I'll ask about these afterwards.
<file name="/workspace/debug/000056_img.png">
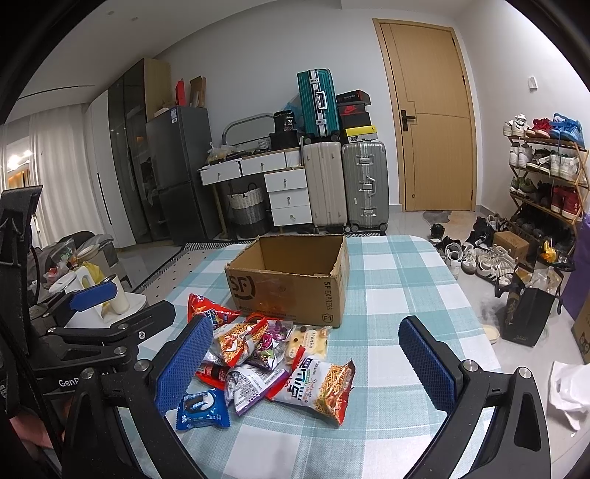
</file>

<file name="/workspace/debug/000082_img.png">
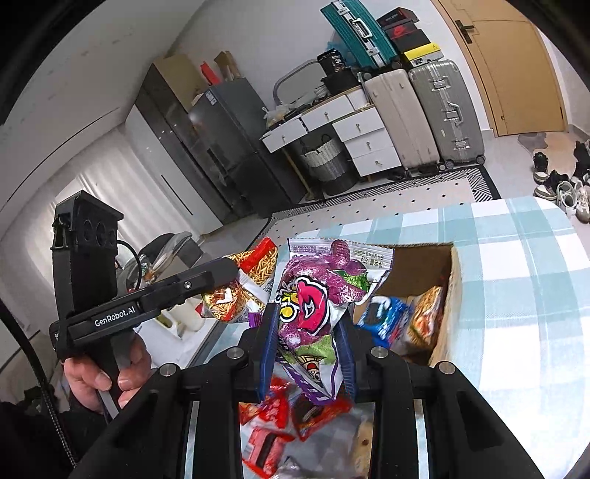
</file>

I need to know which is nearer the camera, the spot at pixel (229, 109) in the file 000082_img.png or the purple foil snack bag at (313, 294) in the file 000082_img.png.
The purple foil snack bag at (313, 294) in the file 000082_img.png
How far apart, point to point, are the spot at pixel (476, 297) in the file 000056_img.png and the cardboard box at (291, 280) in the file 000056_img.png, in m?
1.20 m
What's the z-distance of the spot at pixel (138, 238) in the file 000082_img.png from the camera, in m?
2.84 m
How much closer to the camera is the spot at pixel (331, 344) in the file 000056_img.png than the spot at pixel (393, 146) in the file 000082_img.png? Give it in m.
1.17 m
